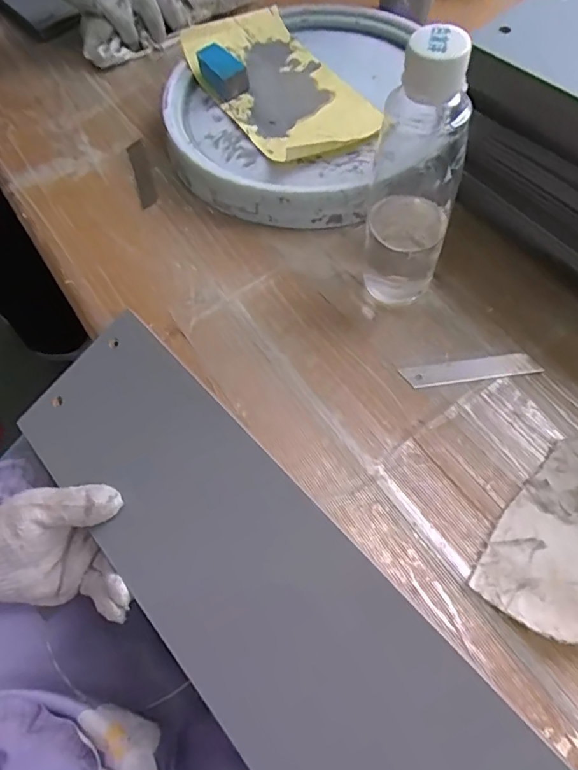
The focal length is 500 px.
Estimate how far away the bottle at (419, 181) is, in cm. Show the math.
Edge pixels: (446, 23), (391, 306)
Actual size: about 19.1 cm
Size in pixels = sqrt((446 - 391)^2 + (306 - 23)^2) = 288 px
Distance from the camera = focal length * actual size / size in pixels = 500 * 19.1 / 288 = 33.2 cm
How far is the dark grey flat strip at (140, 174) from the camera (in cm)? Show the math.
Edge pixels: (134, 141), (151, 206)
Actual size: about 6.5 cm
Size in pixels = sqrt((151 - 134)^2 + (206 - 141)^2) = 67 px
Distance from the camera = focal length * actual size / size in pixels = 500 * 6.5 / 67 = 48.5 cm
